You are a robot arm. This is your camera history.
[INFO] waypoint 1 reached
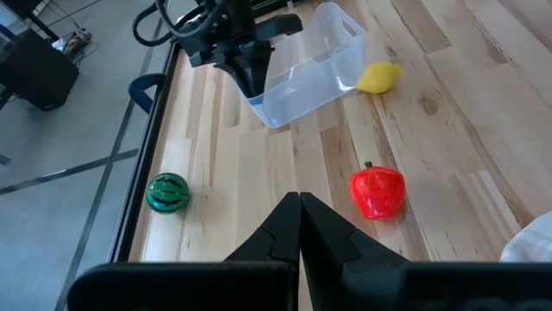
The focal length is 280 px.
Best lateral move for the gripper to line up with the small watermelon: left.
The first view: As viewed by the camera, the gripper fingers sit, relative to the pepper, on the left.
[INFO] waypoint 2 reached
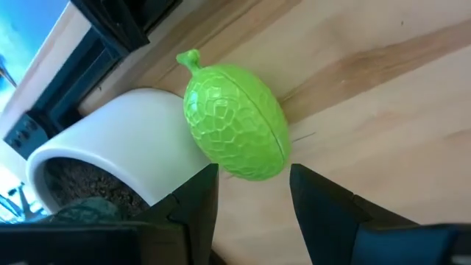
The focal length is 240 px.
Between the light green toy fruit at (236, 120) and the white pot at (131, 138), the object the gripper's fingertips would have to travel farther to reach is the white pot.
